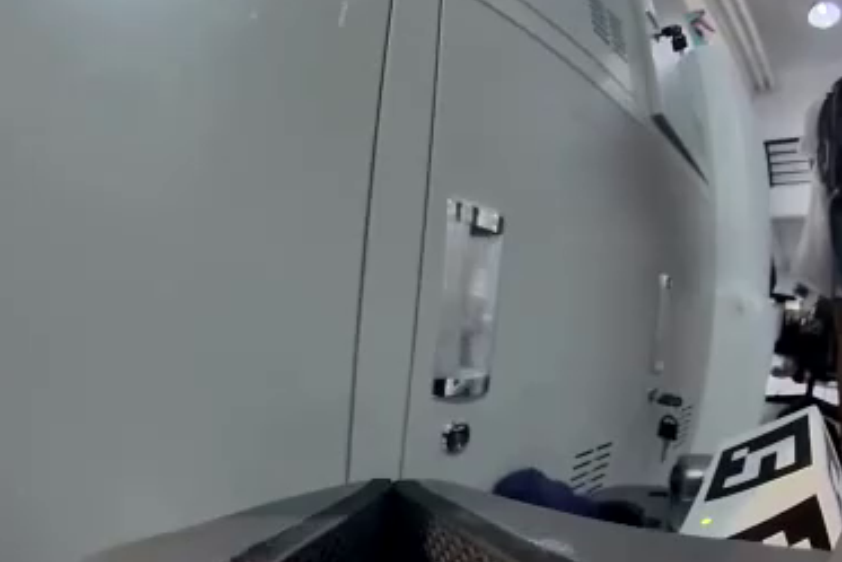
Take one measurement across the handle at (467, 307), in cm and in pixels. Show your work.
Physical size ≈ 11.3 cm
Opposite edges: (460, 399), (477, 203)
Size in the image = √((477 - 460)² + (399 - 203)²) = 197 px
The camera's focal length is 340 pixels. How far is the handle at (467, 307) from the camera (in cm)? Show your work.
Distance = focal length · physical size / size in the image = 340 · 11.3 / 197 = 19.5 cm
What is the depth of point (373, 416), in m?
0.17
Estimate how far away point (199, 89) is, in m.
0.12
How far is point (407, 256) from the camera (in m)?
0.17
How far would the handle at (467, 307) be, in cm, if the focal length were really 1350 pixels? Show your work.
Distance = focal length · physical size / size in the image = 1350 · 11.3 / 197 = 77.4 cm
